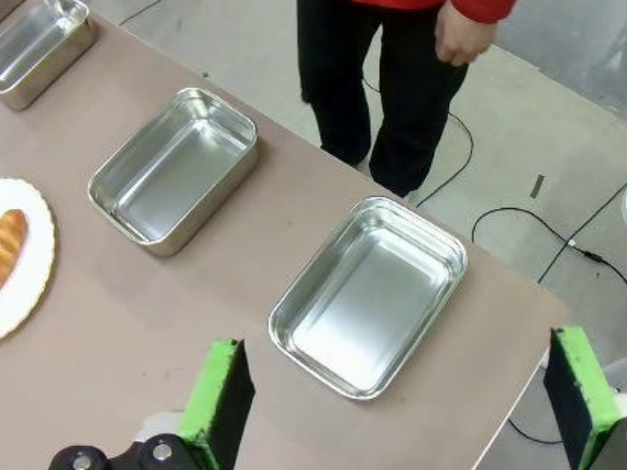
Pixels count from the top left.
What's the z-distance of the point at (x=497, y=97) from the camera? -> The camera is 1713 millimetres from the point at (x=497, y=97).
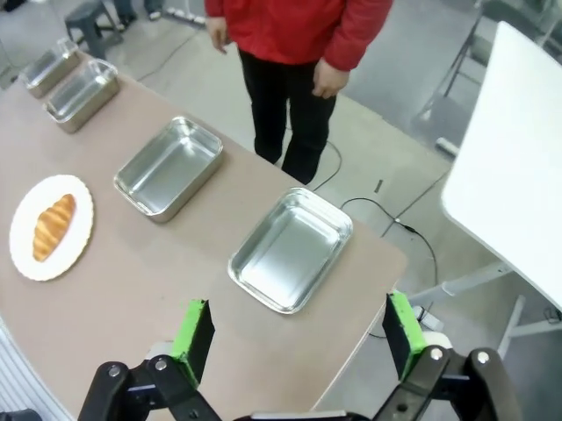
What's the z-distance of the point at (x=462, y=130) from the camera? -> The camera is 1790 millimetres from the point at (x=462, y=130).
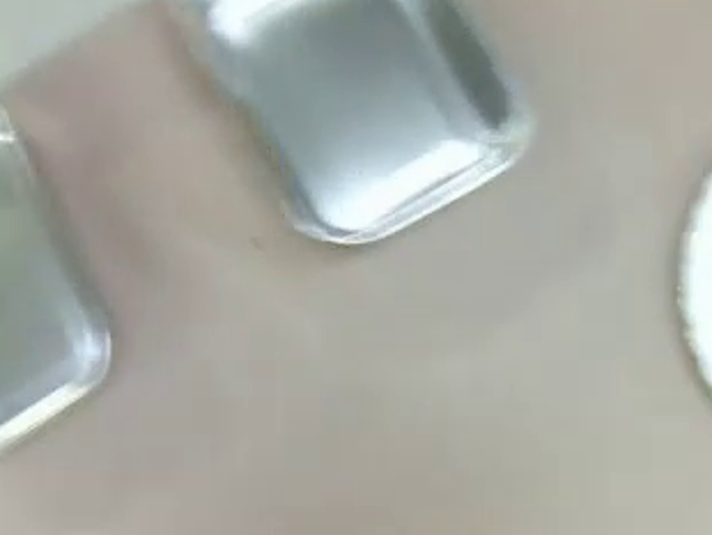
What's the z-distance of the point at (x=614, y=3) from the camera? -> The camera is 476 millimetres from the point at (x=614, y=3).
